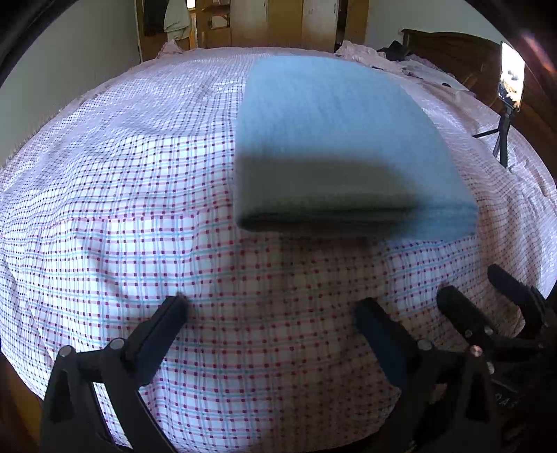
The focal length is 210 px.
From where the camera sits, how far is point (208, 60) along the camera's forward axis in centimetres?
39.0

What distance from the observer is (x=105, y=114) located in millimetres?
186

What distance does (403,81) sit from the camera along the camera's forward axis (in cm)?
44.7

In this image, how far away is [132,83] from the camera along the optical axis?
286 millimetres

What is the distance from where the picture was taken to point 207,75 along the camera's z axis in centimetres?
26.1

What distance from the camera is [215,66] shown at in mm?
309

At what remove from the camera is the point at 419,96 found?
330 mm

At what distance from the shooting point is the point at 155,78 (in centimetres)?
28.6

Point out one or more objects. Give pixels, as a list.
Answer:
- light blue pants (334, 146)
- checked bedsheet (139, 195)
